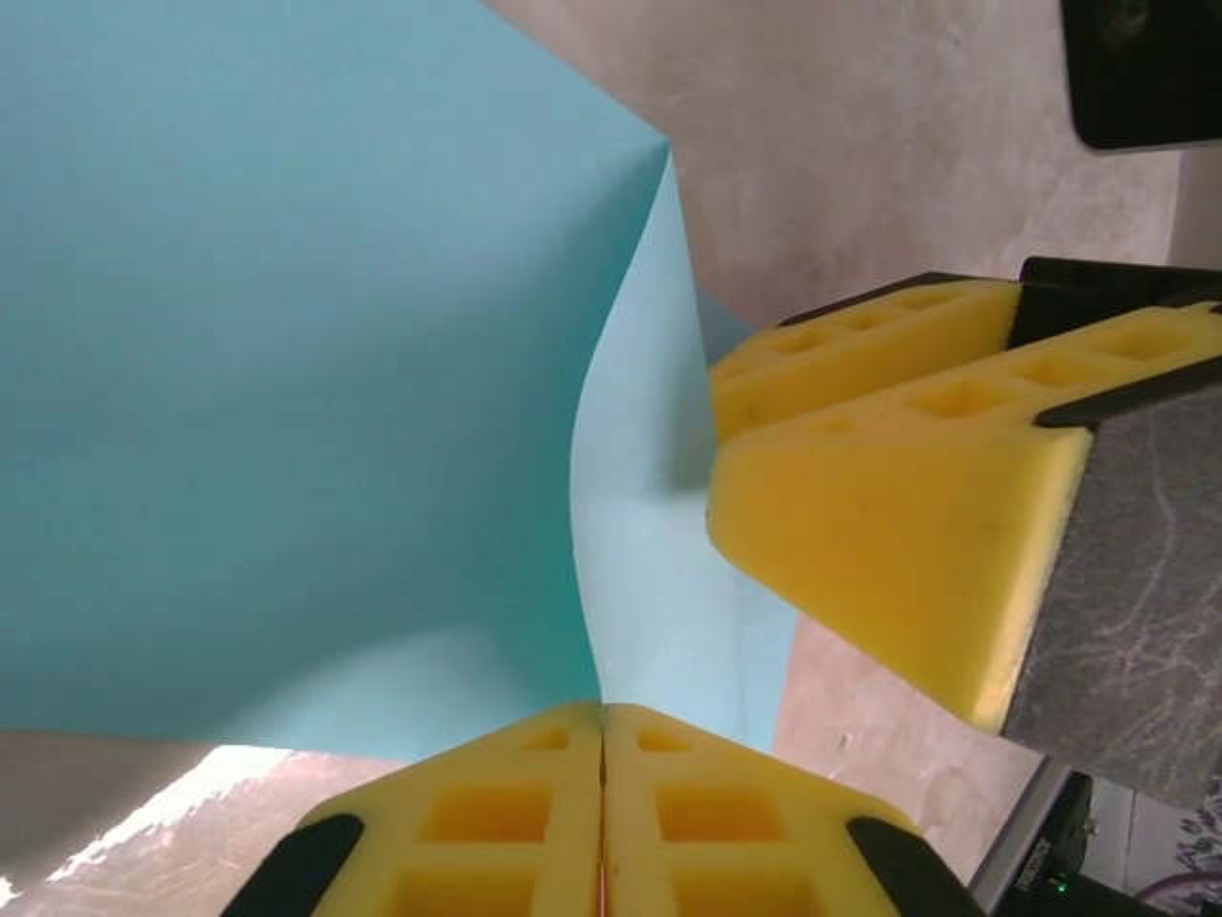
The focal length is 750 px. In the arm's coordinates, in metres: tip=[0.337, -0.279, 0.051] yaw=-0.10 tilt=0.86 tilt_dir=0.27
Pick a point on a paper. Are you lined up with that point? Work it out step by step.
Paper: pixel (319, 239)
Where the gripper would land if lowered straight down: (440, 658)
Gap right in the image ~ -0.016 m
Gap up in the image ~ 0.062 m
Image right, in the arm's axes = (cos(yaw), sin(yaw)) = (cos(-0.10), sin(-0.10)) = (0.995, -0.100)
Image up, in the arm's axes = (-sin(yaw), cos(yaw)) = (0.100, 0.995)
Move = gap right * image right + gap up * image up = -0.016 * (0.995, -0.100) + 0.062 * (0.100, 0.995) = (-0.010, 0.063) m
Goal = tip + move = (0.337, -0.279) + (-0.010, 0.063) = (0.327, -0.216) m
Length of the move = sqrt((-0.010)**2 + 0.063**2) = 0.064 m
Lined up (within 0.02 m)? 0.064 >= 0.02, so no
